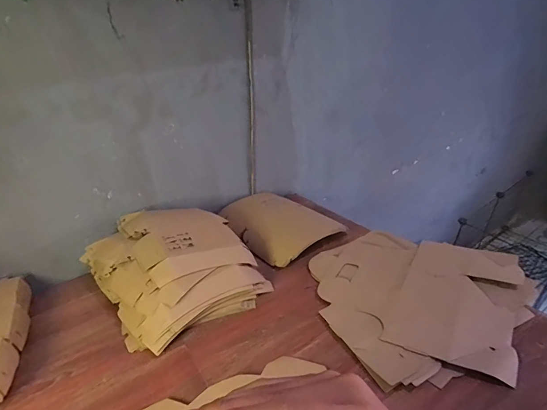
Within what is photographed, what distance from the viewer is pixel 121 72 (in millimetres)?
699

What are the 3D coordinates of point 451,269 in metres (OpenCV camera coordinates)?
(0.300, 0.109, 0.565)

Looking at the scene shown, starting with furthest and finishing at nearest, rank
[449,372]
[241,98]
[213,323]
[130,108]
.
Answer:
[241,98], [130,108], [213,323], [449,372]

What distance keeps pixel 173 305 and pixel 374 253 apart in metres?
0.379

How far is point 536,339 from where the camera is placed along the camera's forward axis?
456 mm

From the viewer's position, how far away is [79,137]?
2.275 feet

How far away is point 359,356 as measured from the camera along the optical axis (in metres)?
0.469

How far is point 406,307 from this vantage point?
1.692 feet

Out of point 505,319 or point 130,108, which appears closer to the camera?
point 505,319

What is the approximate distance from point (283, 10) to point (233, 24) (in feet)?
0.487

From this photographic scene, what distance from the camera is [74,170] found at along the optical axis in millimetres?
708

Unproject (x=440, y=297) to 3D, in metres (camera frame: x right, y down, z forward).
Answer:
(0.257, 0.144, 0.514)

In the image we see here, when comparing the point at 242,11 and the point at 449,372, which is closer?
the point at 449,372

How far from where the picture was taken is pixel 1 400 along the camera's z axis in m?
0.470

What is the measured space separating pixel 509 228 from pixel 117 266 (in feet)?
6.974

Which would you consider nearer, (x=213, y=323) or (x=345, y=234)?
(x=213, y=323)

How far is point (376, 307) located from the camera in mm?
539

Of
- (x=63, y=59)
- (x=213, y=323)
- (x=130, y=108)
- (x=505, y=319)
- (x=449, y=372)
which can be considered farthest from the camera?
(x=130, y=108)

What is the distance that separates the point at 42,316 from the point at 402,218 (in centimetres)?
142.7

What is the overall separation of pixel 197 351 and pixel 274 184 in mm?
603

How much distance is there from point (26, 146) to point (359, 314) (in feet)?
2.188

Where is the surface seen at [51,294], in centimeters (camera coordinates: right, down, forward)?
(-45.1, 18.3, 69.8)

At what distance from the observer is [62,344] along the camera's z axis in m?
0.577
